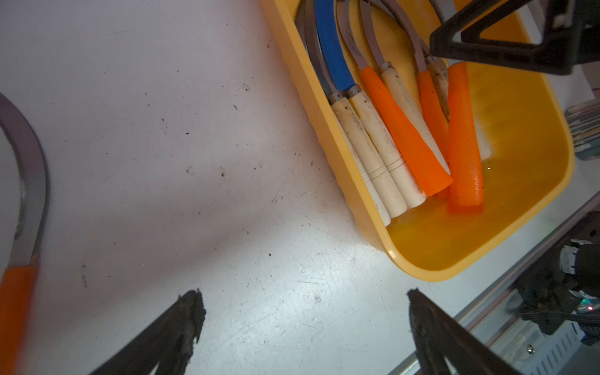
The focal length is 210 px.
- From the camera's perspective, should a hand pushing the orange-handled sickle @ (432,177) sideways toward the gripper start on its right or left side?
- right
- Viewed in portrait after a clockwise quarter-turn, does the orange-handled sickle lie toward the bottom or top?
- bottom
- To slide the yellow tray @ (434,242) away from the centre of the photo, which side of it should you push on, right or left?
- left
